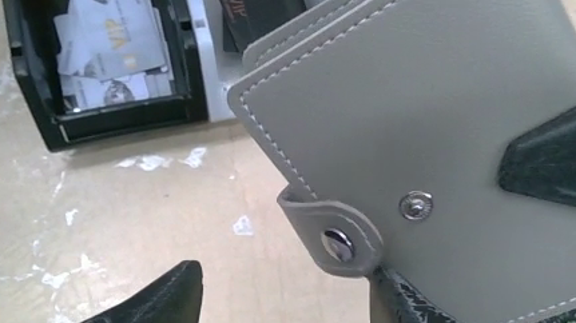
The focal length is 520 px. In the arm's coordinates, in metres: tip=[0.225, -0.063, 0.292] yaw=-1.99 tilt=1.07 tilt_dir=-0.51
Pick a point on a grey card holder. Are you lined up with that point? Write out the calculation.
Grey card holder: pixel (386, 100)
Where the gripper would land if it went straight down: (241, 294)
Offset right in the image: about 0.017 m
Offset up in the image: about 0.037 m
Image right, in the arm's axes = (cos(yaw), sin(yaw)) = (cos(-1.99), sin(-1.99)) = (-0.407, -0.913)
Image up, in the arm's axes = (-sin(yaw), cos(yaw)) = (0.913, -0.407)
Move = offset right * image right + offset up * image up = 0.017 * (-0.407, -0.913) + 0.037 * (0.913, -0.407) = (0.027, -0.031) m
Goal = tip + move = (0.225, -0.063) + (0.027, -0.031) = (0.252, -0.094) m
Distance to move = sqrt(0.027^2 + (-0.031)^2) = 0.041 m
Lined up (within 0.02 m)? 0.041 >= 0.02, so no
